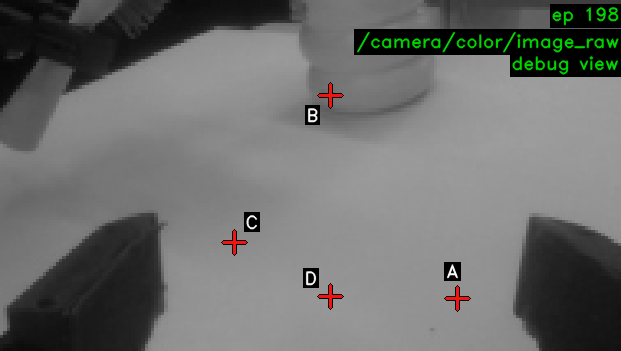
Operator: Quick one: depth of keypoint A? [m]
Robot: 0.197 meters
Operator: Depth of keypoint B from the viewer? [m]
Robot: 0.365 meters
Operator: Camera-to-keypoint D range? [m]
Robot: 0.210 meters
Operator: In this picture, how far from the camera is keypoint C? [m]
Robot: 0.258 meters
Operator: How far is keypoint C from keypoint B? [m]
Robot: 0.157 meters
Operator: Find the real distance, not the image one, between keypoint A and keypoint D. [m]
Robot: 0.055 meters
